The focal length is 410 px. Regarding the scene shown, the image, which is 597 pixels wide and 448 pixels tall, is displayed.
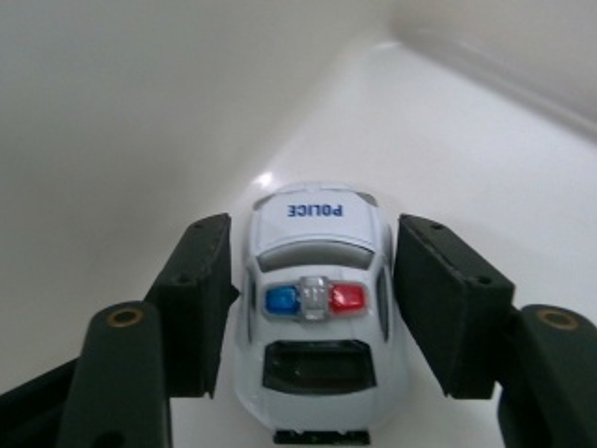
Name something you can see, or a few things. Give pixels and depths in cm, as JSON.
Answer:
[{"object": "small police toy car", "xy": [316, 308], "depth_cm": 7.7}]

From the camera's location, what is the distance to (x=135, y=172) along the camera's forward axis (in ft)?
0.314

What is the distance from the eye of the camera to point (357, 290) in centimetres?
8.0

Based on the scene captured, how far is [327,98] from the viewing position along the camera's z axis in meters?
0.139

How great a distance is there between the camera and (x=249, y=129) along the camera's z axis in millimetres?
122

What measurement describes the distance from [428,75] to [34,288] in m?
0.134

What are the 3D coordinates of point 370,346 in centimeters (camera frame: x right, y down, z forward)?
(1.4, 2.3, 7.8)

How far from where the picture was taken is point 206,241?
84 mm

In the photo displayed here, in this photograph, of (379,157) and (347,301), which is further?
(379,157)

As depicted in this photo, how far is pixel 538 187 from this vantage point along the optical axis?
127 mm

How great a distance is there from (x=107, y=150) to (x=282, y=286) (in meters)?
0.048

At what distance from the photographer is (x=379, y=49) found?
0.143 metres

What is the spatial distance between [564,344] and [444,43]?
4.32 inches

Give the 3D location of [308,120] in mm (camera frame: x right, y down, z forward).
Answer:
(3, -35, 137)

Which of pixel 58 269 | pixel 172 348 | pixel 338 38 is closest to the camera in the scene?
pixel 172 348

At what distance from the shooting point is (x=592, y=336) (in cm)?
6.4

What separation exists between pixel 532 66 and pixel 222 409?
136 mm

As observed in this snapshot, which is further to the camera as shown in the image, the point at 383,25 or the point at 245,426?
the point at 383,25
